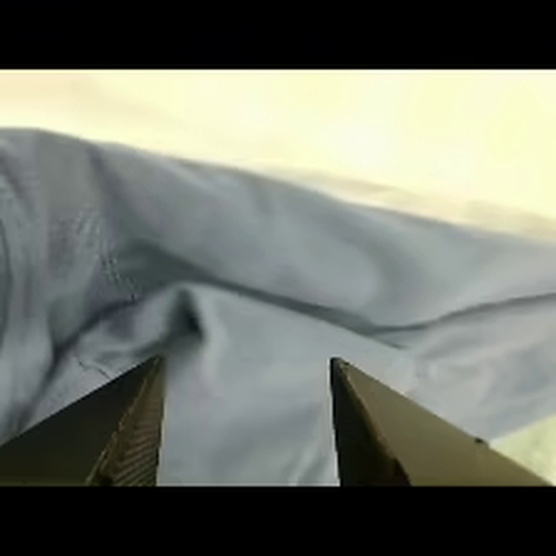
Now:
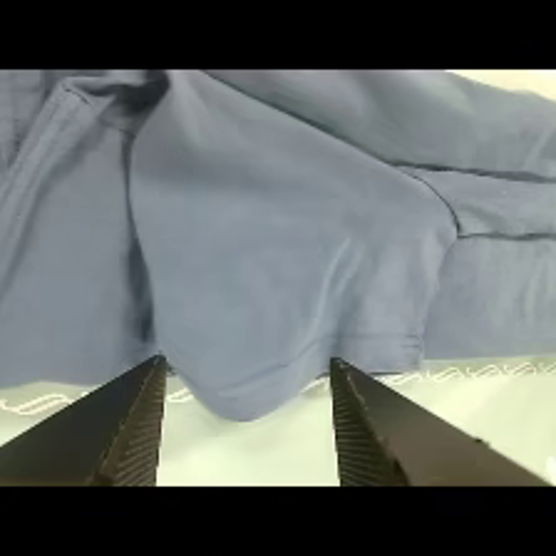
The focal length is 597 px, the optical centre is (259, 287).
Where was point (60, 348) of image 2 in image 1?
out of view
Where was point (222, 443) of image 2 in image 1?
out of view
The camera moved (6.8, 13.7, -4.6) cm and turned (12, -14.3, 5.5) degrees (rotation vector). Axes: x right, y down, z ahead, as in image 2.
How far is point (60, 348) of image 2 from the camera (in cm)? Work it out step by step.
In image 1: out of view, so can't triangulate
Depth: about 26.5 cm
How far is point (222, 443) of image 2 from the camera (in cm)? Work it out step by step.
In image 1: out of view, so can't triangulate
Depth: about 31.1 cm
